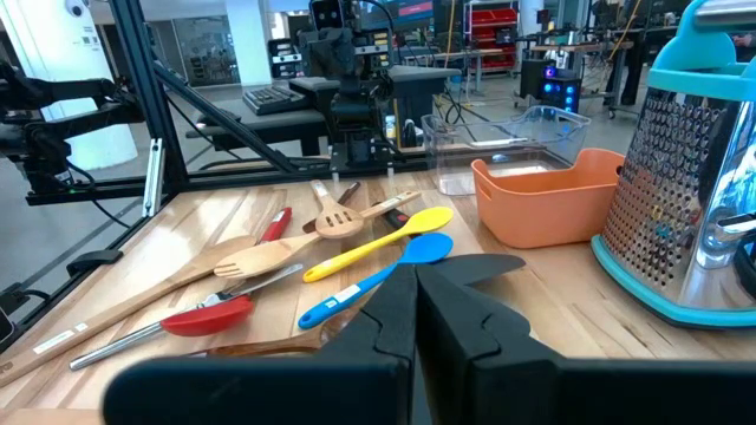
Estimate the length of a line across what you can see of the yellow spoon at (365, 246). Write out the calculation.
Physical size ≈ 19.7 cm
Endpoints: (305, 273), (451, 210)
Size in the image = √((451 - 305)² + (273 - 210)²) = 159 px
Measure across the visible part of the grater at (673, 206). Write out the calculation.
Physical size ≈ 24.5 cm
Endpoints: (673, 39), (673, 321)
Size in the image = 321 - 39 = 282 px
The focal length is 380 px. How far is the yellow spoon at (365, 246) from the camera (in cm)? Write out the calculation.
Depth = focal length × physical size / size in the image = 380 × 19.7 / 159 = 47.1 cm
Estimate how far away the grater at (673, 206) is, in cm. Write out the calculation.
Depth = focal length × physical size / size in the image = 380 × 24.5 / 282 = 33.0 cm
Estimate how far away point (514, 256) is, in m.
0.39
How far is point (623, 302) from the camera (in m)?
0.37
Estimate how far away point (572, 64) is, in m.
4.66
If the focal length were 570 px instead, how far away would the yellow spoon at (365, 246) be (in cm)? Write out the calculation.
Depth = focal length × physical size / size in the image = 570 × 19.7 / 159 = 70.6 cm
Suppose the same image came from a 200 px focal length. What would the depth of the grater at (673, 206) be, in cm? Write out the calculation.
Depth = focal length × physical size / size in the image = 200 × 24.5 / 282 = 17.4 cm
